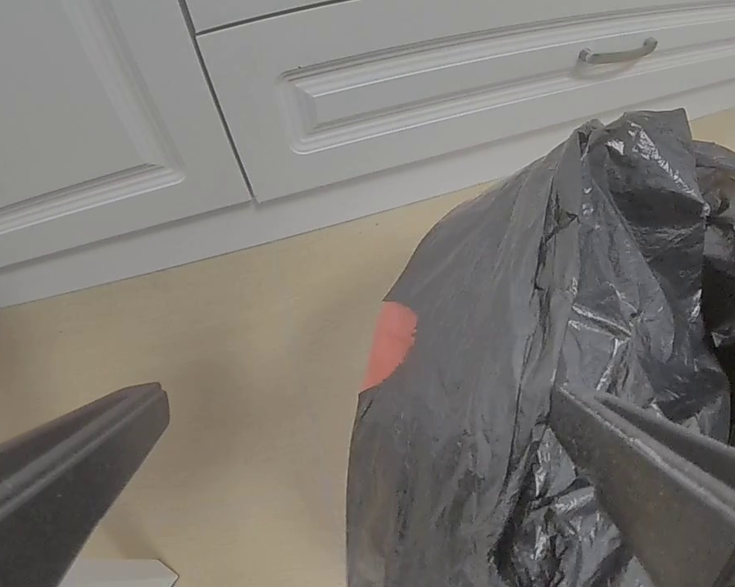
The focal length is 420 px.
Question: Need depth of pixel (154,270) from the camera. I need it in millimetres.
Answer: 458 millimetres.

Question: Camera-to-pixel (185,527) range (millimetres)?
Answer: 339 millimetres.

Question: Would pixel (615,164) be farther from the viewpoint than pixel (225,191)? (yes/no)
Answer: No.

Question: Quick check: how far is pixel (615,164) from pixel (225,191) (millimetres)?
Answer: 330 millimetres.

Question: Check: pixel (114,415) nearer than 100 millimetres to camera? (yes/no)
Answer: Yes.

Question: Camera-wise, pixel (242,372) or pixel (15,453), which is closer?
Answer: Pixel (15,453).

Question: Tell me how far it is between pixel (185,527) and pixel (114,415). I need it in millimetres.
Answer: 329 millimetres.

